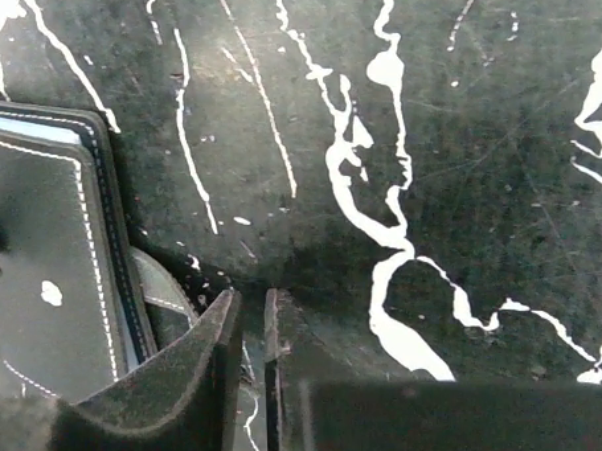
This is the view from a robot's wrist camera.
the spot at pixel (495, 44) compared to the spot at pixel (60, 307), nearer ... spot at pixel (495, 44)
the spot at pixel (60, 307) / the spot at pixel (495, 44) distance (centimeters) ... 15.0
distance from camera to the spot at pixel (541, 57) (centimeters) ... 10.3
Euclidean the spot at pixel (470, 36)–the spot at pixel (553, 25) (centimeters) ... 1.4
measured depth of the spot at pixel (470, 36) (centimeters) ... 10.6
